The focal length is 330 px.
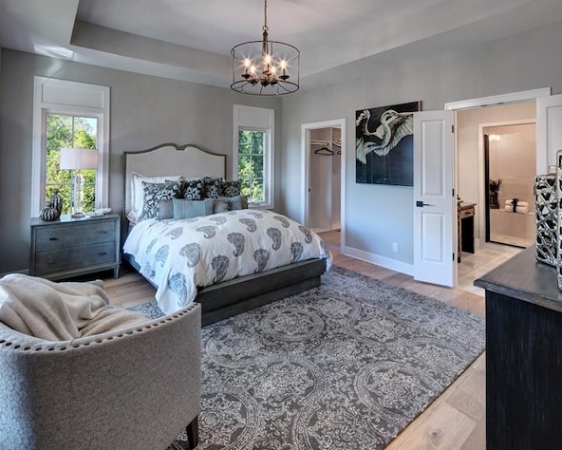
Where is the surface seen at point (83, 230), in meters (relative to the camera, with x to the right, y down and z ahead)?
(-2.26, 0.06, 3.69)

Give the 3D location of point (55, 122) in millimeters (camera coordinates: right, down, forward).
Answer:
(-2772, -1255, 3971)

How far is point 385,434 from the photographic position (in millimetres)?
1655

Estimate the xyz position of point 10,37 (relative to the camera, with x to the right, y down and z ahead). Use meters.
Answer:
(-2.72, -1.89, 3.24)

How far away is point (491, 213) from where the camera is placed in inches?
247

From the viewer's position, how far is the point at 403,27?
355cm

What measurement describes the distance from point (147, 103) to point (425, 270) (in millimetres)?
4305

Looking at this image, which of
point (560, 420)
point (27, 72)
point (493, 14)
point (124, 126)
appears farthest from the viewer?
point (124, 126)

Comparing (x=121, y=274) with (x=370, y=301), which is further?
(x=121, y=274)

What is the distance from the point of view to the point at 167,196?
4.05m

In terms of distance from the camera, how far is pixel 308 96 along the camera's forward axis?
5.58 m

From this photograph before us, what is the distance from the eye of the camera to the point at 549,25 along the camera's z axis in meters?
3.04

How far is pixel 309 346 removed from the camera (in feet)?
8.09

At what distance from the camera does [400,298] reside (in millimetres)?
3413

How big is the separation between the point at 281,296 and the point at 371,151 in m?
2.50

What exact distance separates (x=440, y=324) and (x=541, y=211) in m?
1.92

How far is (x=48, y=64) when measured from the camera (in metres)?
3.83

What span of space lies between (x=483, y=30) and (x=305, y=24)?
1805mm

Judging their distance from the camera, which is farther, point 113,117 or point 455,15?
point 113,117

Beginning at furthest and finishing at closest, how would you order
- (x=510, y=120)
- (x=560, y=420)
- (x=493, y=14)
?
(x=510, y=120) → (x=493, y=14) → (x=560, y=420)

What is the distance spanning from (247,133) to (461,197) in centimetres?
404

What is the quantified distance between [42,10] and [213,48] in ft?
6.97

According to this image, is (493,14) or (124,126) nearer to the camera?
(493,14)
